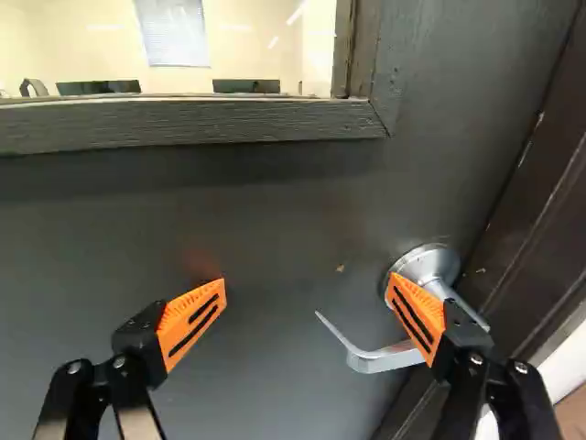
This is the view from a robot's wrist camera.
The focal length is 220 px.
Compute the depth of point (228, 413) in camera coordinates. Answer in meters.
Around 0.292 metres.
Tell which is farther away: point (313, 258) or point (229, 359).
That would be point (229, 359).
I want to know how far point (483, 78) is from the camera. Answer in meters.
Roughly 0.147 metres.
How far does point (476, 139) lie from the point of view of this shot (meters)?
Its depth is about 0.170 metres.
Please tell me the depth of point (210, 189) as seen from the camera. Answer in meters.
0.142 metres from the camera.
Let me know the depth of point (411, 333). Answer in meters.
Close to 0.146 metres.
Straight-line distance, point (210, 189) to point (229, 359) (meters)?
I get 0.190 metres.
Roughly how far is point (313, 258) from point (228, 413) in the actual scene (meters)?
I get 0.268 metres.
